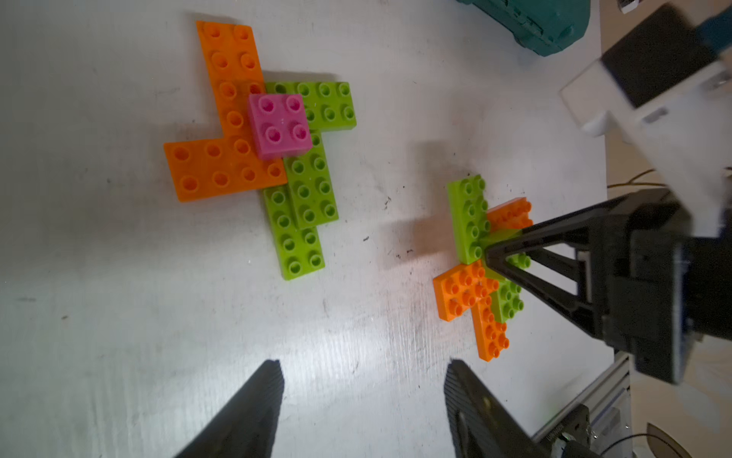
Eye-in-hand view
How far does the small green square brick at column 296, row 242 sit to either side of the jaws (centimetres)?
4.8cm left
Must the end effector translate rightward to align with the orange block at column 463, row 287? True or false?
True
How much more must the gripper move forward for its fingers to be level with the orange block at column 463, row 287 (centimetres)?
Around 11.7cm
How far in front of the tool tip does the small green square brick at column 296, row 242 sit along the gripper's axis, ignoring sideways offset (centimetres)?
Around 9.6cm
